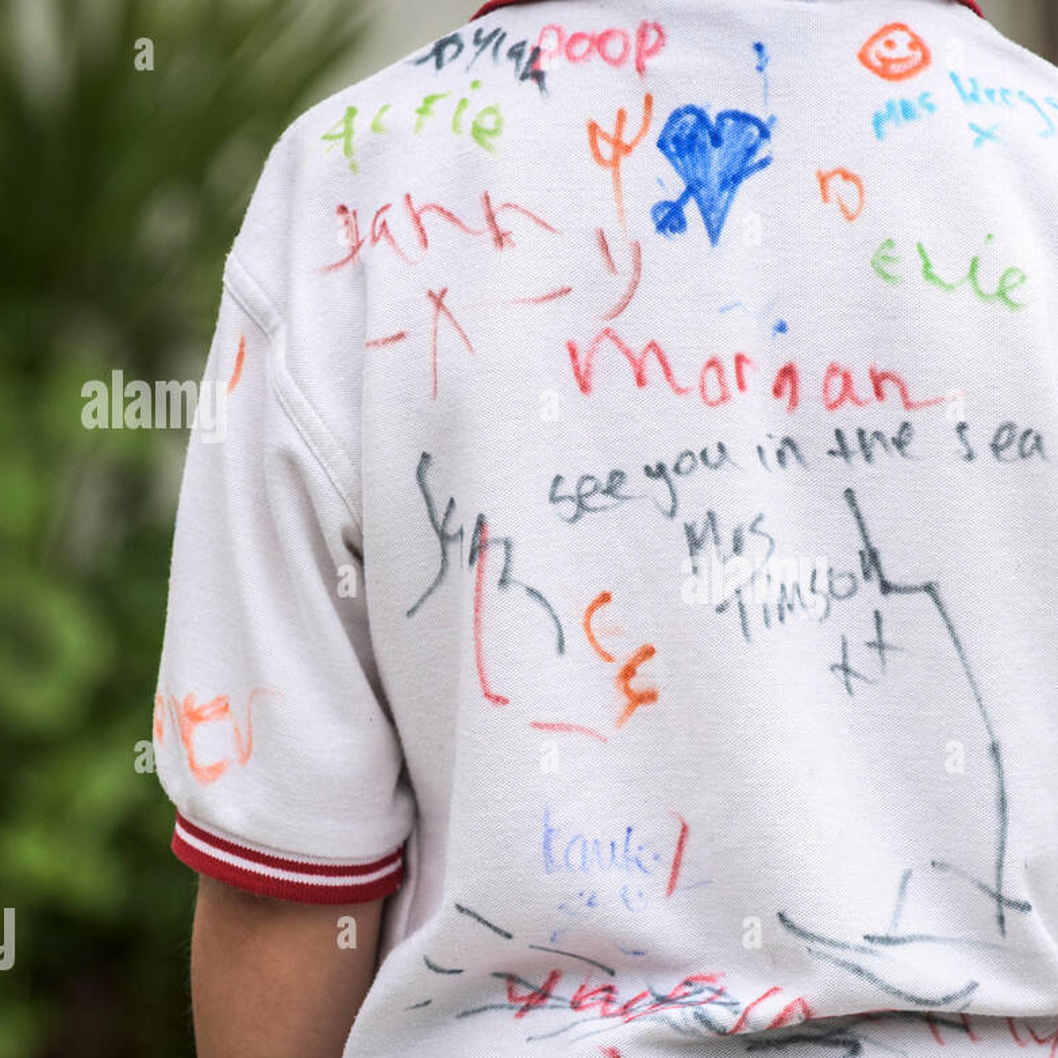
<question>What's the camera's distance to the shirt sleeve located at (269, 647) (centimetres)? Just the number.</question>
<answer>88.3</answer>
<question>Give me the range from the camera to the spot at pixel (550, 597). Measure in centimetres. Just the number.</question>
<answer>85.4</answer>
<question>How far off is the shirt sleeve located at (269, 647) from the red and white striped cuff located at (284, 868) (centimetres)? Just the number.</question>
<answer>8.0</answer>
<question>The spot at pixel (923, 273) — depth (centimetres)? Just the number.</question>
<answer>85.1</answer>
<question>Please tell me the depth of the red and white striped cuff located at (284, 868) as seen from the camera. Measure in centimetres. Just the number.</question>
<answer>90.4</answer>
